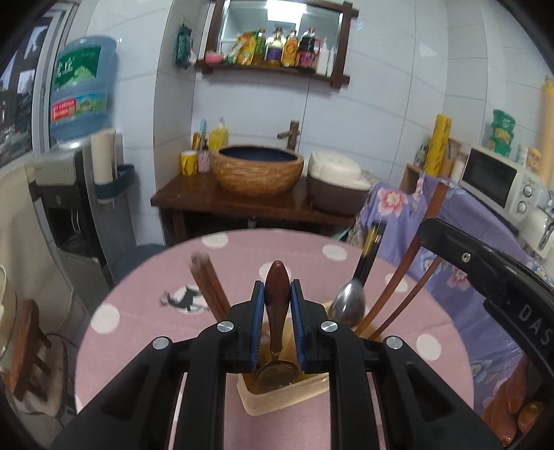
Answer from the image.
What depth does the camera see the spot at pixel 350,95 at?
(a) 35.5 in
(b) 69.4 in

a

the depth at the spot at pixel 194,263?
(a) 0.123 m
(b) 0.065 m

a

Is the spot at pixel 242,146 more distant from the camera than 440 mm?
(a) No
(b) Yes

b

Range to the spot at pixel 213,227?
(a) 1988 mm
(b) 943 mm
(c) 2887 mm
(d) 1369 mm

b

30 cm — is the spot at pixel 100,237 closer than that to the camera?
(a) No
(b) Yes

a

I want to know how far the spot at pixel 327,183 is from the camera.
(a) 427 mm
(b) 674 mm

b

